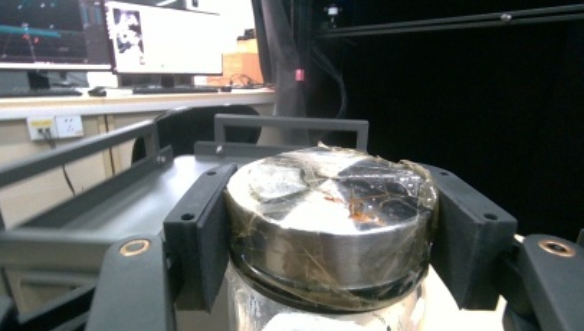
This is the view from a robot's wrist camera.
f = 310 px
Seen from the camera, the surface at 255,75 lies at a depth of 2126 mm.
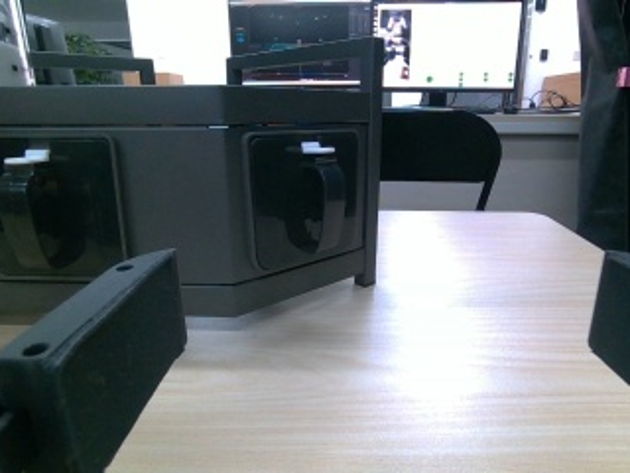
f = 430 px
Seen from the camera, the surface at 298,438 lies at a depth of 138 mm.
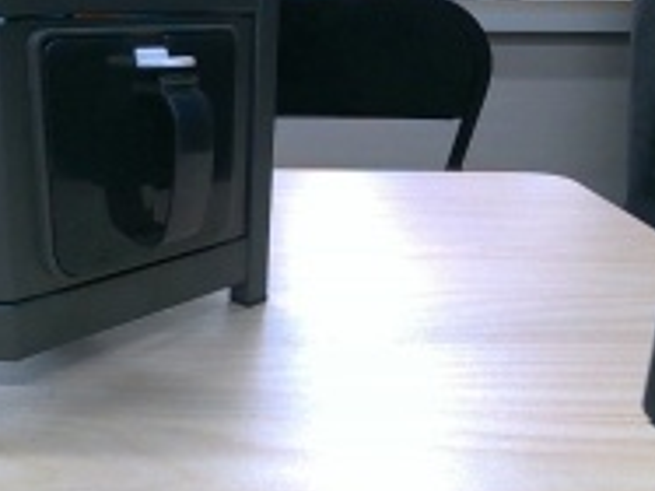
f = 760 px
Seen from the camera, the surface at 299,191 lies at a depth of 436 mm.
